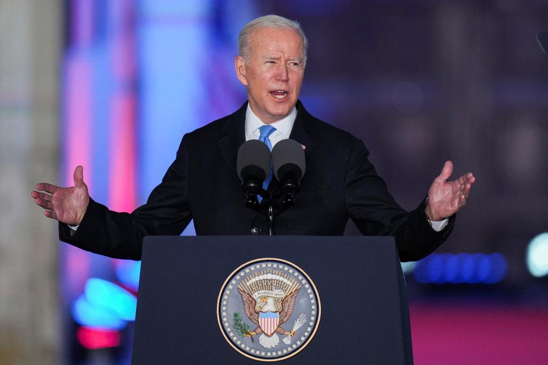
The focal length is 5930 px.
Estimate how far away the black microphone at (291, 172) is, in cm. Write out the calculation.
Opposite edges: (286, 139), (289, 206)
True size parallel to the image plane ≈ 14.4 cm
Size in the image = √((289 − 286)² + (206 − 139)²) = 67 px
Depth = focal length × true size / size in the image = 5930 × 14.4 / 67 = 1274.5 cm
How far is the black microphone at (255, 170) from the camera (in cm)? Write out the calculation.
Opposite edges: (253, 139), (253, 209)
True size parallel to the image plane ≈ 15.1 cm
Size in the image = 209 − 139 = 70 px
Depth = focal length × true size / size in the image = 5930 × 15.1 / 70 = 1279.2 cm
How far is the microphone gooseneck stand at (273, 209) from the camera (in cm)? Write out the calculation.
Opposite edges: (241, 187), (299, 187)
True size parallel to the image plane ≈ 12.4 cm
Size in the image = 299 − 241 = 58 px
Depth = focal length × true size / size in the image = 5930 × 12.4 / 58 = 1267.8 cm
